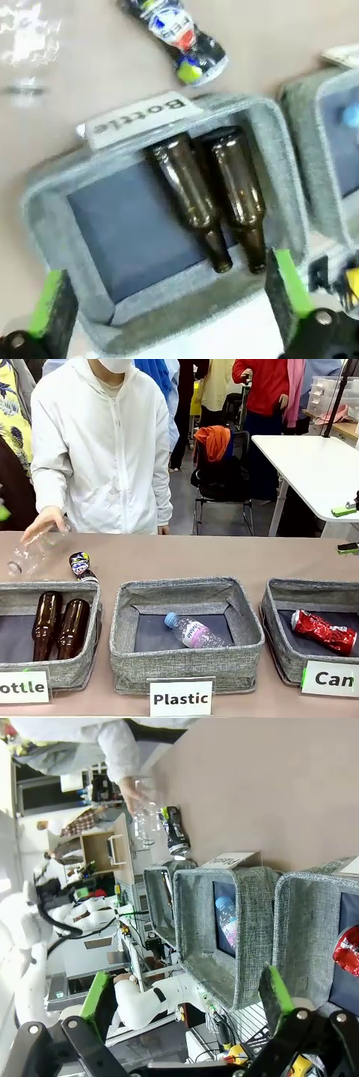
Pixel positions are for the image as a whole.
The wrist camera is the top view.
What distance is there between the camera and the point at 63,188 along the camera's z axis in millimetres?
364

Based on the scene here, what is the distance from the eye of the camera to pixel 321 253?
2.404ft

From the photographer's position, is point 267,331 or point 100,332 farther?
point 267,331

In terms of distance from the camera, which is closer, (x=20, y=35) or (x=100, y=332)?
(x=20, y=35)

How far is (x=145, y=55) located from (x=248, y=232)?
24.3cm

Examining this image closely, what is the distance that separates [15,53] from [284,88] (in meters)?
0.330

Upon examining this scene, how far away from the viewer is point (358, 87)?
49.6cm

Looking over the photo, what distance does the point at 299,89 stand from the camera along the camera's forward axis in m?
0.408

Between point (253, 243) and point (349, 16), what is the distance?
38.2 cm

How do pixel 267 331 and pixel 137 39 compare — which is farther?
pixel 267 331

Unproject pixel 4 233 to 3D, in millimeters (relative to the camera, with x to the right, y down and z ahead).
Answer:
(-196, 62, 360)

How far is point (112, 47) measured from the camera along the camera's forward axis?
36.2 cm

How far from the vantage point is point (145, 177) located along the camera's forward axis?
404 millimetres

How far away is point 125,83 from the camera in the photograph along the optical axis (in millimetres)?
376

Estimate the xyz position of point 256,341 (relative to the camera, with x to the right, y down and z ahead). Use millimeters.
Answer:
(172, 354, 706)

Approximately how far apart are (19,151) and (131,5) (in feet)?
0.632

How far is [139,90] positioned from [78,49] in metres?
0.081

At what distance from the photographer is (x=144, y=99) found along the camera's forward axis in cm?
38.8

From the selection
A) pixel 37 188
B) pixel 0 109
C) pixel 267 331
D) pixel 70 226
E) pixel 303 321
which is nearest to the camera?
pixel 303 321

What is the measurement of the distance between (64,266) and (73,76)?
0.677 ft

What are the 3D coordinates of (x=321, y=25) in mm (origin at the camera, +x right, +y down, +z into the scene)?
(211, -223, 455)

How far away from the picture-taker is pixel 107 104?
14.73 inches

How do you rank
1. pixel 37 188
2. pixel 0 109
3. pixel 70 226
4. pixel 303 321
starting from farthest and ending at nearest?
pixel 70 226 → pixel 0 109 → pixel 37 188 → pixel 303 321
